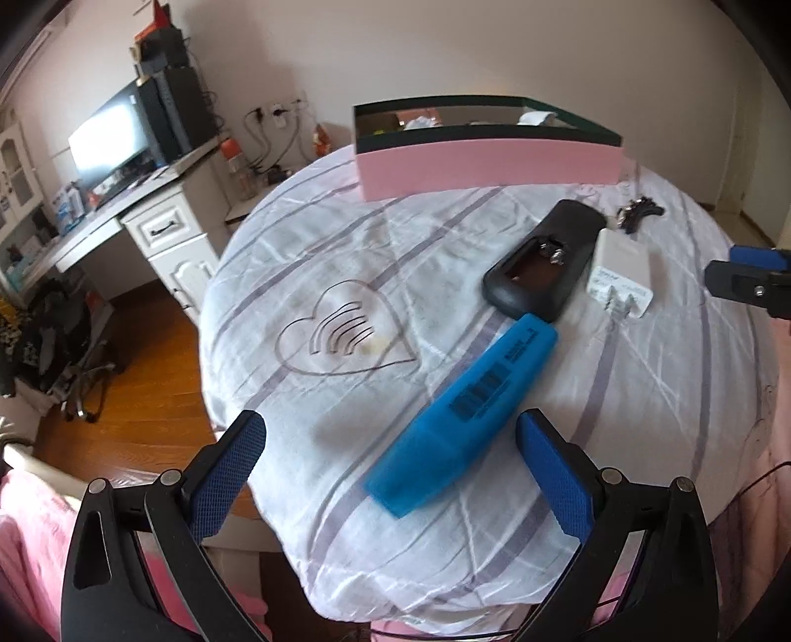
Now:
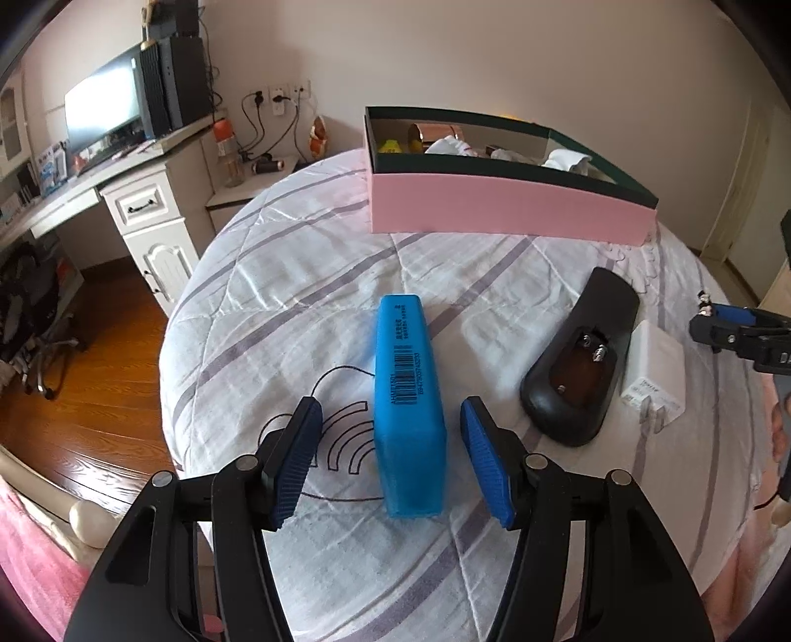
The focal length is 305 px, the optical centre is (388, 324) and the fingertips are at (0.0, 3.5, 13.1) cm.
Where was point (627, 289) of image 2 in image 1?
[595, 214]
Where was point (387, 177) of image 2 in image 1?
[368, 155]
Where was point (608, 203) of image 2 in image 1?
[569, 146]
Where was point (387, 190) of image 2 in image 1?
[371, 165]
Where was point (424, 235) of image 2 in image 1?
[407, 196]
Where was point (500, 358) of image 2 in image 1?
[465, 267]
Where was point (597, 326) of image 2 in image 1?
[552, 235]
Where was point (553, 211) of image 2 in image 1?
[519, 160]
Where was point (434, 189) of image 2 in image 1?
[408, 158]
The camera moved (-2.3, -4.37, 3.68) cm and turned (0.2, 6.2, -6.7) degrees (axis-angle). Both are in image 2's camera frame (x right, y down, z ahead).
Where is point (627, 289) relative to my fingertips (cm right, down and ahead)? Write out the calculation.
Match in image 1: (595, 214)
Lens distortion: too large to triangulate
Depth ≈ 16.7 cm
Right of the camera ≈ 17.1 cm
Down from the camera ≈ -2.6 cm
Offset = (right, down, depth) − fingertips = (17.1, -2.6, 16.7) − (0.0, 3.5, 13.1) = (17.1, -6.1, 3.6) cm
Would closing now pinch that exact spot? no
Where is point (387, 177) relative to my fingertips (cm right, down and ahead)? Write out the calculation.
Match in image 1: (368, 155)
Lens distortion: large, but it has little effect on this depth
With the camera's turn undone = (368, 155) rotated by (-0.2, -6.2, 6.7) degrees = (355, 152)
Parallax in x = 355 − 387 = -32 px
Pixels from centre = 355 − 388 = -33 px
Depth = (focal length × move right − pixels from centre × move ahead) ÷ parallax = (305 × (-2.3) − (-33) × 3.68) ÷ (-32) = (-701.5 − (-121.44)) ÷ (-32) = -580.06 ÷ (-32) = 18.1 cm
Right of the camera ≈ 0.0 cm
Down from the camera ≈ -9.5 cm
Offset = (right, down, depth) − fingertips = (0.0, -9.5, 18.1) − (0.0, 3.5, 13.1) = (0.0, -13.0, 5.0) cm
Would closing now pinch that exact spot? no
